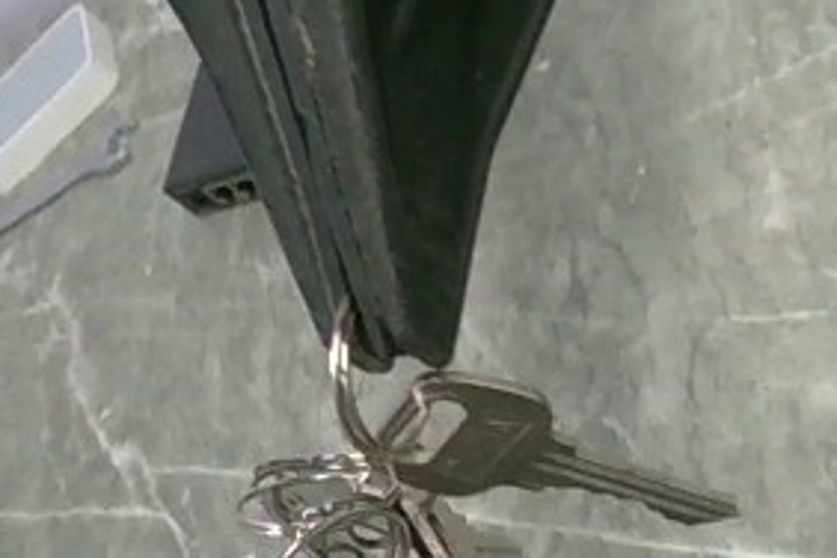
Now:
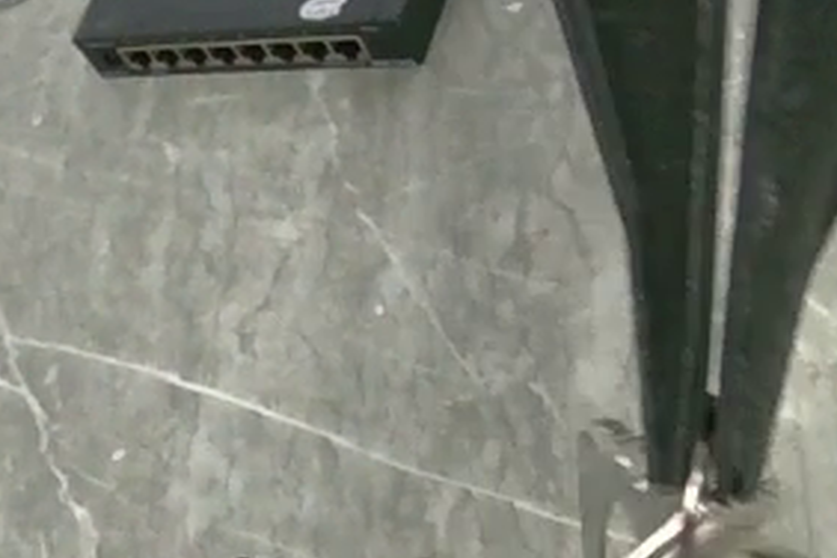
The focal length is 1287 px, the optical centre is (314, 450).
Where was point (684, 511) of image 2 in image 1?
moved
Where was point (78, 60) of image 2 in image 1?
[174, 207]
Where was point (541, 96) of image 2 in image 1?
[578, 143]
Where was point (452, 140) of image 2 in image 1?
[504, 204]
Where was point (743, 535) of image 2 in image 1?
moved
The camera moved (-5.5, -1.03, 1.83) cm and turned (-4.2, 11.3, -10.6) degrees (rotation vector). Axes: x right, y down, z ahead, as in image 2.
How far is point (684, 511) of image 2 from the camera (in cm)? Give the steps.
Same point in image 1: it moved, so can't triangulate
Depth by eye ≈ 15.0 cm
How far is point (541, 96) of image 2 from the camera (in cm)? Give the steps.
Same point in image 1: (578, 143)
Lens distortion: small
Corrected for the turn = (578, 143) rotated by (4.2, -11.3, 10.6) degrees = (384, 81)
Parallax in x = 384 - 541 = -157 px
Pixels from centre = 384 - 314 = 70 px
Depth = (focal length × move right - pixels from centre × move ahead) / parallax = (1287 × (-5.5) - 70 × 1.83) / (-157) = (-7078.5 - 128.1) / (-157) = -7206.6 / (-157) = 45.9 cm
